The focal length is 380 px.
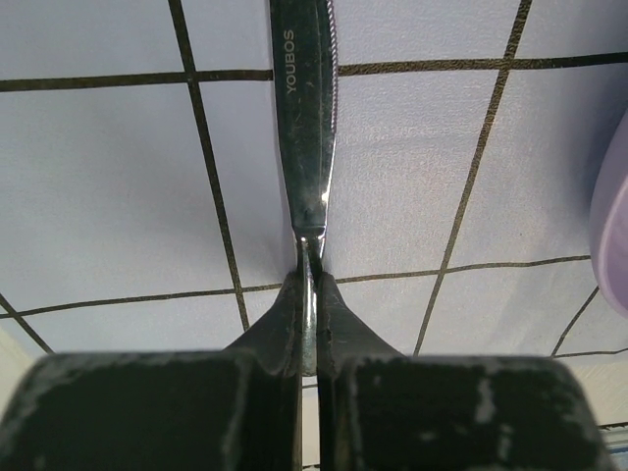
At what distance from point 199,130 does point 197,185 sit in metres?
0.02

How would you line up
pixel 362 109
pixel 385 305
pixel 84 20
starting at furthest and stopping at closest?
1. pixel 385 305
2. pixel 362 109
3. pixel 84 20

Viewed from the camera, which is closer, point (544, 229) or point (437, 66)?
point (437, 66)

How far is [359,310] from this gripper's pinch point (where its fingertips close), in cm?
3.1

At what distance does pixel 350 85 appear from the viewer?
0.331 feet

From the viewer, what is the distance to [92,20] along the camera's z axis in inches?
3.31

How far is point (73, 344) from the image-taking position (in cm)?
16.1

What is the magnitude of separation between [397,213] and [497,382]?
103 mm

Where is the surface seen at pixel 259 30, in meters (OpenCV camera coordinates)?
(-0.014, -0.049, 0.090)

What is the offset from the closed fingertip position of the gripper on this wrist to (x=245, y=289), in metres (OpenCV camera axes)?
(-0.026, 0.003, 0.001)

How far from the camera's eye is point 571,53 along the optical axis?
102 mm

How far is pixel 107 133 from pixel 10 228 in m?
0.05

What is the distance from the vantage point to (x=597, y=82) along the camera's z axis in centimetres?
10.9

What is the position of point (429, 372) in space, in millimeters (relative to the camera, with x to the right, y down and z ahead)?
(10, 12, 33)

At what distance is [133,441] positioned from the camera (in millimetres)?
30

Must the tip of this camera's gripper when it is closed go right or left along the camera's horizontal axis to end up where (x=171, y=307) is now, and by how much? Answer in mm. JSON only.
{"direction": "left", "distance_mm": 56}

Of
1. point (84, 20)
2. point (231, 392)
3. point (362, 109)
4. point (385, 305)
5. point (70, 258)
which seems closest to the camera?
point (231, 392)

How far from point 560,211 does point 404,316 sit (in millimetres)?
76

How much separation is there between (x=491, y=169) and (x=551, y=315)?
0.11 meters

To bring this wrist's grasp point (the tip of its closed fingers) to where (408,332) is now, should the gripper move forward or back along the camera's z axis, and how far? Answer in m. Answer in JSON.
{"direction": "forward", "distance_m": 0.035}

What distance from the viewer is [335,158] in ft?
0.38

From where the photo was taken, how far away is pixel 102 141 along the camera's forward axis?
10.3 cm

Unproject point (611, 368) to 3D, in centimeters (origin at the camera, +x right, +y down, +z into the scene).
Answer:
(18.5, 8.3, 23.8)

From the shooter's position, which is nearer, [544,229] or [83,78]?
[83,78]

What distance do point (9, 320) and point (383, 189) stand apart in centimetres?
14.9

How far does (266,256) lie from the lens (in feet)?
0.46

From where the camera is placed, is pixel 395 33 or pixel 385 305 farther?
pixel 385 305
